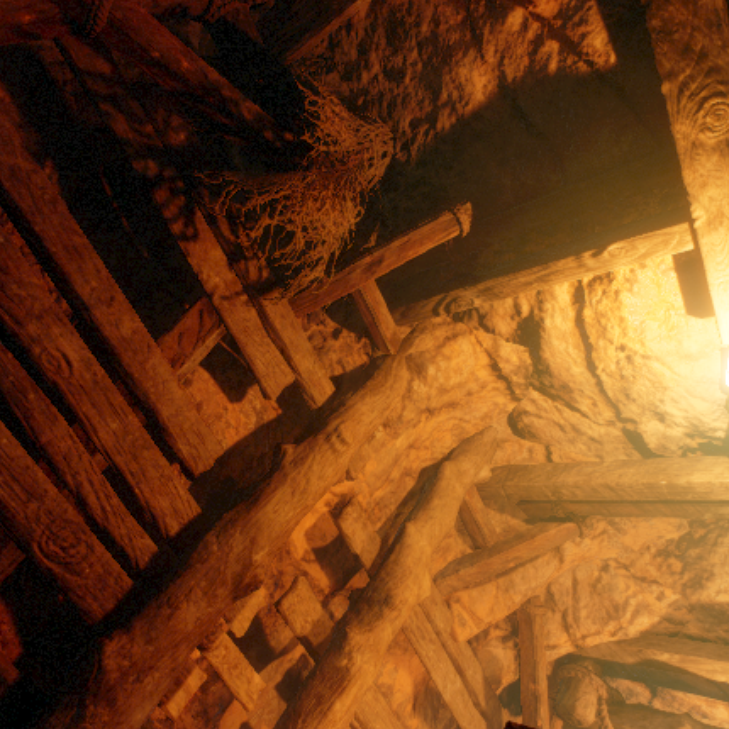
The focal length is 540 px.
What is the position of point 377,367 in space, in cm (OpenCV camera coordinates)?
(8, 3, 386)

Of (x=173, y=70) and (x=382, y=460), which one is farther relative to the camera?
(x=382, y=460)

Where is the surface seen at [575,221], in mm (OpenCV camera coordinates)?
(1275, -855, 3488)

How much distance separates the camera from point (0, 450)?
2.10m

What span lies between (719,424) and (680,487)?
494mm

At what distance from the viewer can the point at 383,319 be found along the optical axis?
3957mm

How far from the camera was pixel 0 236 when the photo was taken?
226cm

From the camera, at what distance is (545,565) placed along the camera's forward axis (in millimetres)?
4565

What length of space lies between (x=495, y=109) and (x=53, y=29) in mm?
2419

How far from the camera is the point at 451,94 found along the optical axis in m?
3.59

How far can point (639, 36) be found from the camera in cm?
298

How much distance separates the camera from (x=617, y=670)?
5.55 m

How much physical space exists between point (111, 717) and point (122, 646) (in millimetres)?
257

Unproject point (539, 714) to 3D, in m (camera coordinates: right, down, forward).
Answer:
(1.47, 2.95, 4.42)

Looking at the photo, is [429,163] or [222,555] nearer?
[222,555]

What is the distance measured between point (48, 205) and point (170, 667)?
212 cm

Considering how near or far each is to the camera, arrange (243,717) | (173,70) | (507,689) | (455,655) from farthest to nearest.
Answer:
1. (507,689)
2. (455,655)
3. (243,717)
4. (173,70)

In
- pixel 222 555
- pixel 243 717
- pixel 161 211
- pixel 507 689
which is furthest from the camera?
pixel 507 689

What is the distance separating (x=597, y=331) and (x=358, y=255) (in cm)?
167

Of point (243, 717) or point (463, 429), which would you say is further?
point (463, 429)

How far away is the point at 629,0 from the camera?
2963 millimetres

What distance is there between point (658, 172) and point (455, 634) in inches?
140

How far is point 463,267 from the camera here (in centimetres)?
405
